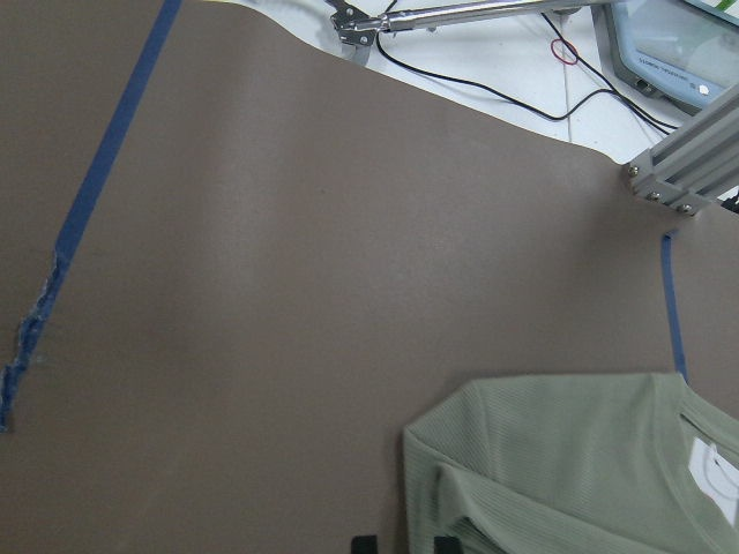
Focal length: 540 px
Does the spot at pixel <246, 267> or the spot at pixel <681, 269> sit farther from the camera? spot at pixel <681, 269>
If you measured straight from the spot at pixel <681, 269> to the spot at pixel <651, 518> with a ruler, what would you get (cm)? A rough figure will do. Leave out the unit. 20
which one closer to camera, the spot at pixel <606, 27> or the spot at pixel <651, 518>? spot at pixel <651, 518>
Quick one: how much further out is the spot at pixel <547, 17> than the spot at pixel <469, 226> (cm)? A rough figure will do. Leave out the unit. 33
